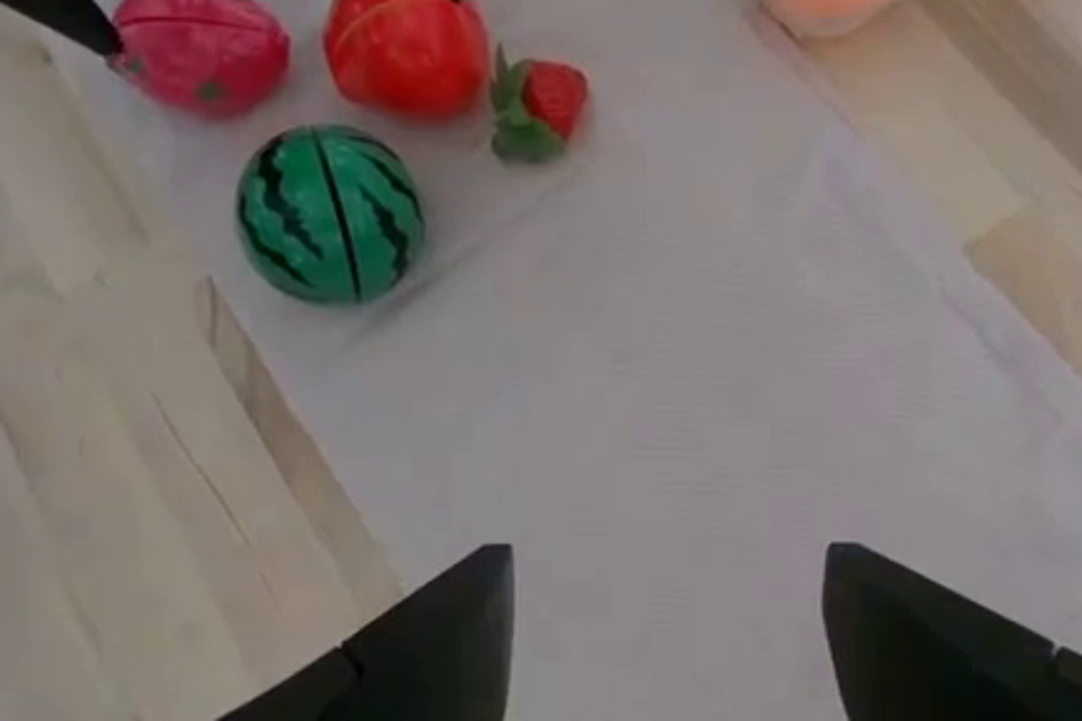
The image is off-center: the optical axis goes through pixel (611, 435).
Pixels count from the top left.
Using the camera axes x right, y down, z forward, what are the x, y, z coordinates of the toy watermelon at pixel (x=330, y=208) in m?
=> (-0.088, -0.074, 0.260)
